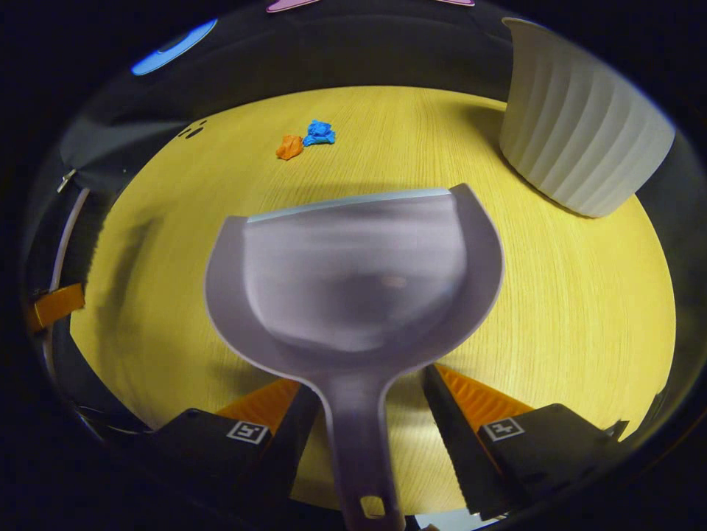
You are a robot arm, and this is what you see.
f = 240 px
Operator: Compute the depth difference, the blue scrap at (x=319, y=132) minus the matching dustpan at (x=350, y=272).
Robot: 0.074 meters
Operator: Give me the range from the camera to the orange scrap at (x=289, y=146).
Robot: 0.238 meters
Operator: Let me know the depth of the point at (x=537, y=217).
Robot: 0.170 meters
Operator: Which is farther away in this picture, the point at (x=401, y=410) or the point at (x=517, y=176)?
Robot: the point at (x=517, y=176)
Operator: How far into the scene is the point at (x=543, y=333), counting from the camera?
Robot: 0.127 meters
Operator: Checking: how far is the point at (x=477, y=408) from my camera right now?
Robot: 0.081 meters
